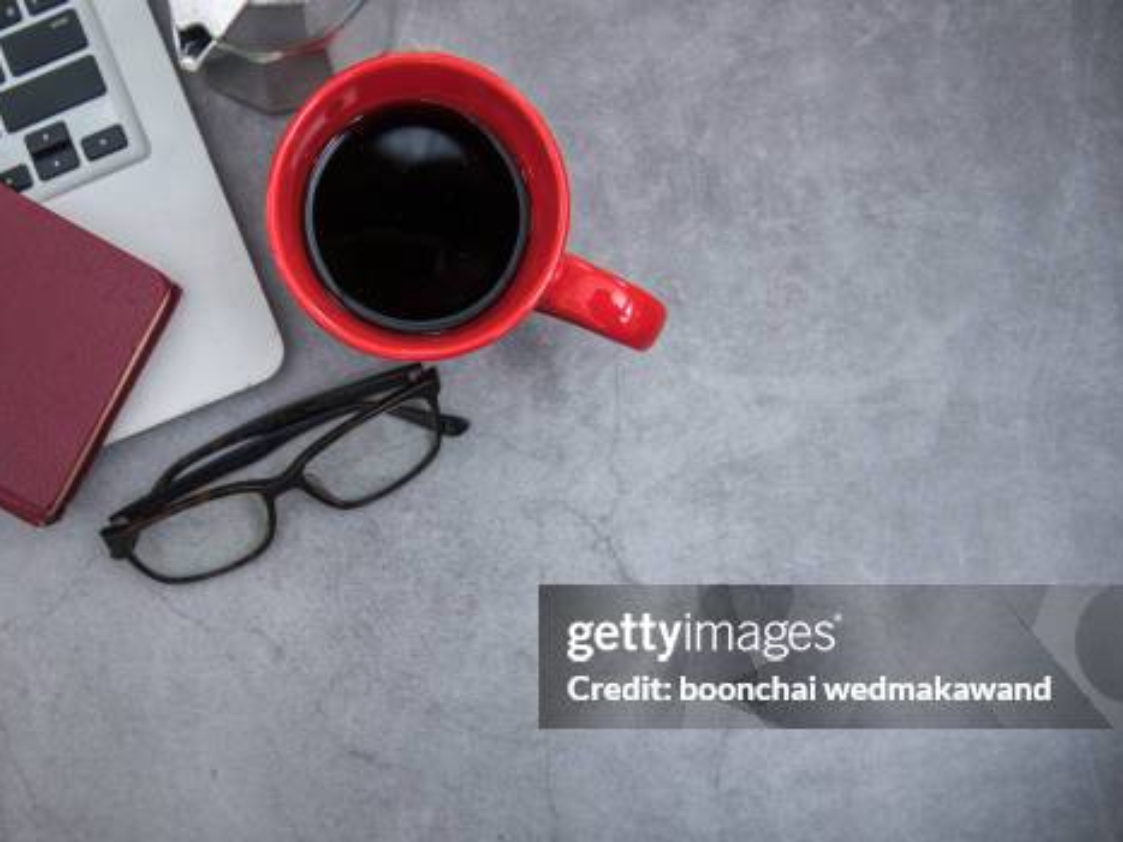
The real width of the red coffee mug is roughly 10 centimeters.
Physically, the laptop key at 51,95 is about 4 centimeters in length.
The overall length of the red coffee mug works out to 14 centimeters.
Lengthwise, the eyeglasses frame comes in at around 14 centimeters.
